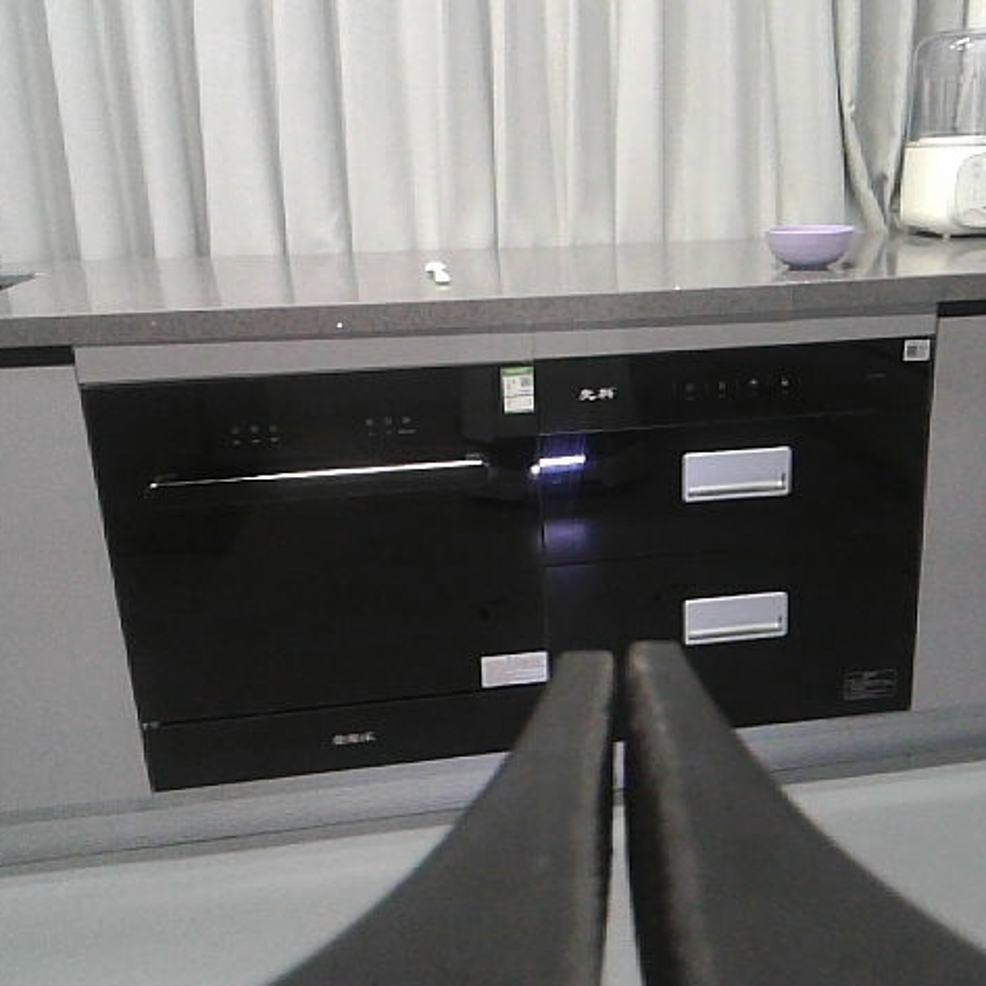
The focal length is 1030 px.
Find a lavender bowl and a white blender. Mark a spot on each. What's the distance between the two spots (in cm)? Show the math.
Lavender bowl: pixel (799, 244), depth ≈ 151.2 cm
White blender: pixel (966, 157), depth ≈ 183.8 cm
Gap in the image plane ≈ 41.4 cm
Depth gap = 183.8 − 151.2 = 32.6 cm
Distance = √(gap in the image plane² + depth gap²) = √(41.4² + 32.6²) = 52.7 cm
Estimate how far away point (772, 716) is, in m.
1.66
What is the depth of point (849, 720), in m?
1.69
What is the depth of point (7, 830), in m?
1.50
